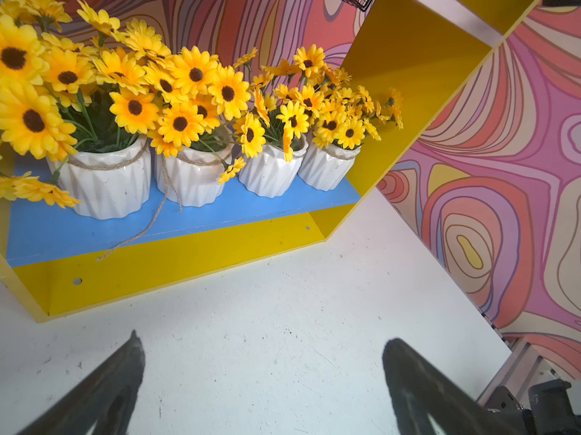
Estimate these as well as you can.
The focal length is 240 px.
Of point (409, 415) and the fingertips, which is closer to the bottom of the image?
Point (409, 415)
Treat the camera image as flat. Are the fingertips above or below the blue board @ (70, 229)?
Below
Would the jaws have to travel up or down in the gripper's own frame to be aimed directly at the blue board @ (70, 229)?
Down
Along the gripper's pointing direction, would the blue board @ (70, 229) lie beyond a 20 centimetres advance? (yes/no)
No
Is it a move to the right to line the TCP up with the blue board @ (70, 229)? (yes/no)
No
